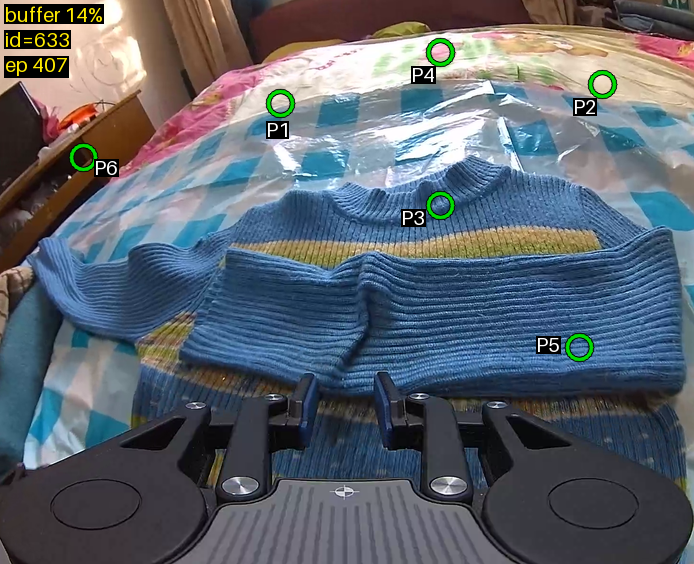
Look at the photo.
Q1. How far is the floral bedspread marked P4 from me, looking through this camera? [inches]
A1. 25.2 inches

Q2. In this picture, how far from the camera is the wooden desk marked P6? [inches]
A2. 41.5 inches

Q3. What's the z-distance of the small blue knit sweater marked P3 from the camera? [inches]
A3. 9.9 inches

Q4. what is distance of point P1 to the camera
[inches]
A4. 24.8 inches

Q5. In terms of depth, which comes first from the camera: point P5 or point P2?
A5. Point P5

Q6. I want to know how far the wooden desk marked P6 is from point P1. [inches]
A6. 39.7 inches

